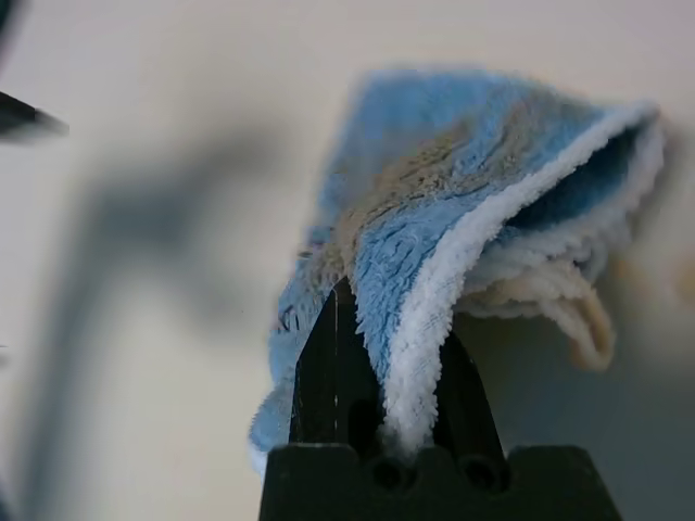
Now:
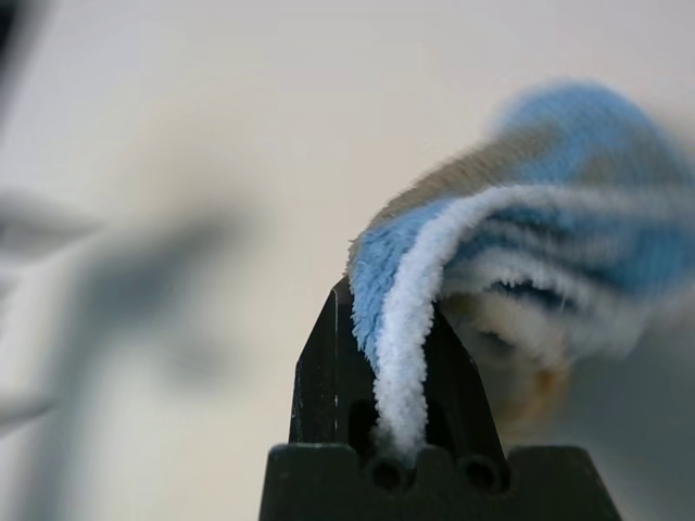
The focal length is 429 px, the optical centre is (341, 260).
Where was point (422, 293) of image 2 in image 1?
moved
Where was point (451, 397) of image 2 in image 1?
on the gripper
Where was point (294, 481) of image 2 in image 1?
on the gripper
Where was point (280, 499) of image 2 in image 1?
on the gripper
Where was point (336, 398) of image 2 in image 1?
on the gripper
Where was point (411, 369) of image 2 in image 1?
moved
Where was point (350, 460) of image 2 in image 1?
on the gripper
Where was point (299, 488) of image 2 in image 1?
on the gripper
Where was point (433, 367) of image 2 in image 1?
on the gripper
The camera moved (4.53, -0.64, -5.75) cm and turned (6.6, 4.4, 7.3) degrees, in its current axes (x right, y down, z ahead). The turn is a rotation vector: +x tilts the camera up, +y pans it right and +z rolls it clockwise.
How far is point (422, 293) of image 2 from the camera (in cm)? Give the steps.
Match in image 1: it moved, so can't triangulate
Depth by eye ≈ 9.0 cm
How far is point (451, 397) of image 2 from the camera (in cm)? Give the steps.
Match in image 1: it moves with the camera, so can't triangulate
Depth by eye ≈ 8.2 cm
